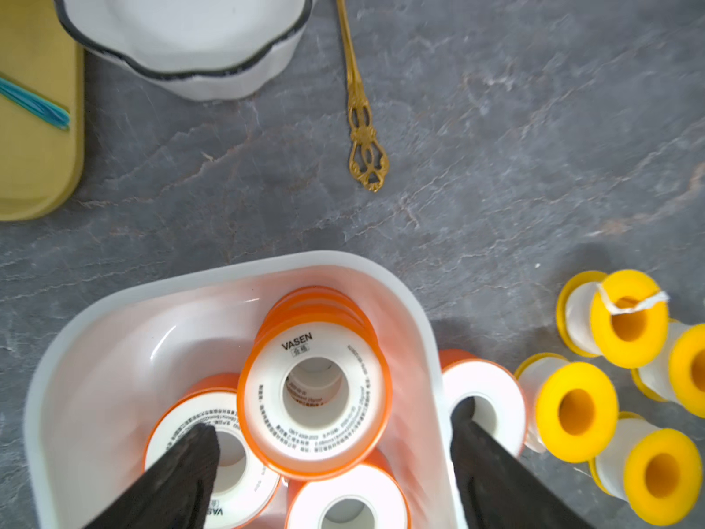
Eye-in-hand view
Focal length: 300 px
Which is nearer the gripper, the yellow spool at column 569, row 392 or the white storage box at column 167, row 333?
A) the white storage box B) the yellow spool
Answer: A)
What lateral and vertical jog brings the TCP onto the line toward the gold fork?
A) right 2.5 cm, up 6.1 cm B) right 2.5 cm, down 6.1 cm C) left 2.5 cm, down 6.1 cm D) left 2.5 cm, up 6.1 cm
Answer: A)
What is the projected distance from the fingertips to the white-faced spool at column 246, row 482 along the approach direction?
A) 2.8 cm B) 6.0 cm
Answer: A)
How far past the fingertips, in the pointing direction, is the gold fork?
A) 13.6 cm B) 25.1 cm
Answer: A)
Where do I need to move, side to side and up and down, to be pointing at the white-faced spool at column 246, row 482?
A) right 4.5 cm, down 7.6 cm B) right 4.5 cm, up 7.6 cm C) left 4.5 cm, up 7.6 cm D) left 4.5 cm, down 7.6 cm
Answer: D)
